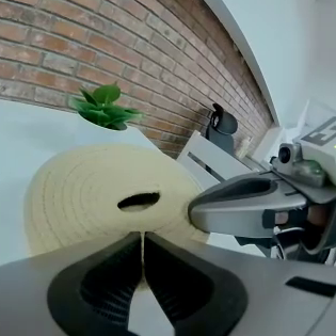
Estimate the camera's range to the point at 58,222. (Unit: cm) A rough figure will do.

10 centimeters

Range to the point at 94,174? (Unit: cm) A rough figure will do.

15 centimeters

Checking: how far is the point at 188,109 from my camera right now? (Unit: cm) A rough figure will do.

95 centimeters

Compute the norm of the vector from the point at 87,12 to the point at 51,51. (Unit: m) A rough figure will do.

0.18 meters

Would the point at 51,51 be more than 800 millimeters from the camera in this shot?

No

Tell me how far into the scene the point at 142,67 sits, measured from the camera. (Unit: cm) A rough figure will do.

60 centimeters

